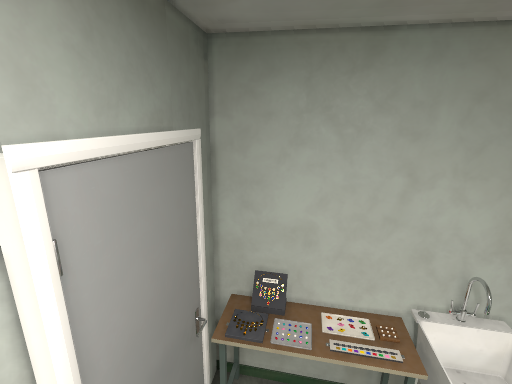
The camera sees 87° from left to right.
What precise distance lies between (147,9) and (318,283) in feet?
6.081

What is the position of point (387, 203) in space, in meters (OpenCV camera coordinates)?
(0.831, 0.073, 1.693)

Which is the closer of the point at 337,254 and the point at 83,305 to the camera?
the point at 83,305

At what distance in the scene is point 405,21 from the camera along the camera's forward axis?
139.1 centimetres

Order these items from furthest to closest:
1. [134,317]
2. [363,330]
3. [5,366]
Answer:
[363,330] > [134,317] > [5,366]

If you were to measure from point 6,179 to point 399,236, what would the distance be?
1889mm

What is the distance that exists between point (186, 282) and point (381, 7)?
158.8cm

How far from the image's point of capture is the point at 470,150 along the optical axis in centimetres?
152.9

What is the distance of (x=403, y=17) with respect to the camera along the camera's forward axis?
133.7 centimetres

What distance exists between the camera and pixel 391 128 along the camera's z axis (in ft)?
5.178

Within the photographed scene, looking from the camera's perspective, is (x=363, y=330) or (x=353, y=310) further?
(x=353, y=310)

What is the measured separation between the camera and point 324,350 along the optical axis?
62.66 inches

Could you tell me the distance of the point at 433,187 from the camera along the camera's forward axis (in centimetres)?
161.7

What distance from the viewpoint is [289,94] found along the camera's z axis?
1638mm

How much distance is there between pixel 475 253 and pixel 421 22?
1.392 m

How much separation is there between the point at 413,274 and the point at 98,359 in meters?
1.809

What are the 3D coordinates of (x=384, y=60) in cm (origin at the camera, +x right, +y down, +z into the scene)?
(71.8, -73.4, 149.6)

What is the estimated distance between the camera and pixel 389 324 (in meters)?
1.802

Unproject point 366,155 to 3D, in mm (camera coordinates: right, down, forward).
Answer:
(678, -224, 1644)

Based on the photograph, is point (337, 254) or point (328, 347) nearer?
point (328, 347)

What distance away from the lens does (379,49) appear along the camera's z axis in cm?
148.7

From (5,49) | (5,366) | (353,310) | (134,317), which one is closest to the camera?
(5,49)

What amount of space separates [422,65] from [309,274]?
1.464m
